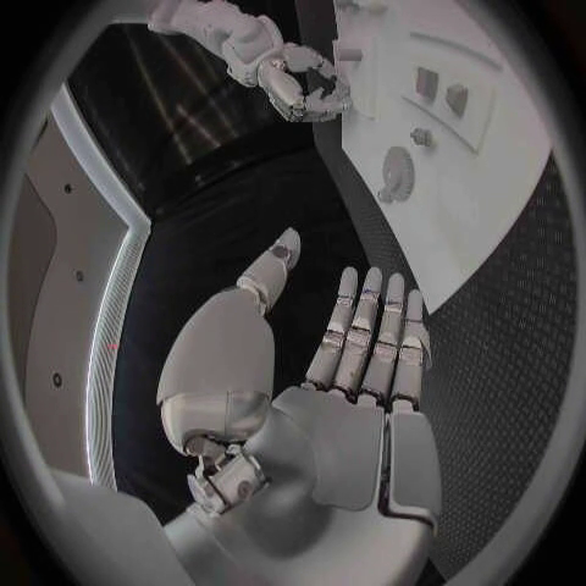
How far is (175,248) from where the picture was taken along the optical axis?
1.209m

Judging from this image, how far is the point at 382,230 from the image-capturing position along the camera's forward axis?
29.4 cm

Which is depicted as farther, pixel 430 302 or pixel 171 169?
pixel 171 169

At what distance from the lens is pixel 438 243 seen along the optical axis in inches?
5.73

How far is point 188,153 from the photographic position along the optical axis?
1.217 meters

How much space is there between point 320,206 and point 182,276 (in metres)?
1.094

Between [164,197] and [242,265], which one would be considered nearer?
[242,265]

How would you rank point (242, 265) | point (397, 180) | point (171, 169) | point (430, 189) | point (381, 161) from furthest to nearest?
point (171, 169) > point (242, 265) > point (381, 161) > point (397, 180) > point (430, 189)

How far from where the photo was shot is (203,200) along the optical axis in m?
1.435

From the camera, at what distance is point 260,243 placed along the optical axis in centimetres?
106.5

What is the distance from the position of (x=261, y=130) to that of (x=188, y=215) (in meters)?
0.963

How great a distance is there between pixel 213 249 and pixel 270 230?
44.1cm

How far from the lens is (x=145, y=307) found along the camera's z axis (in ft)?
3.256

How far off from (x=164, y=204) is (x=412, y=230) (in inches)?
90.04

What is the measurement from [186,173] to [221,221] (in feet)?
2.564

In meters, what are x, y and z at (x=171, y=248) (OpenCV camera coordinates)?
(-1.106, -0.308, 1.223)

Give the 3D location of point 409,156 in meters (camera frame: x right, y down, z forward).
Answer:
(0.141, -0.133, 0.150)

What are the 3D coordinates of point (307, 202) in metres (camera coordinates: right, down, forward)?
(0.089, -0.536, 1.172)

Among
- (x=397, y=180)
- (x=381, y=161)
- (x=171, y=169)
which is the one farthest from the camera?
(x=171, y=169)

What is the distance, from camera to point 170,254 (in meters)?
1.190

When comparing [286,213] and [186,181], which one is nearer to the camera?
[286,213]

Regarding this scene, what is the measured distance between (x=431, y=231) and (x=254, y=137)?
5.505 ft

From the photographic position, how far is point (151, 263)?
1.205 metres
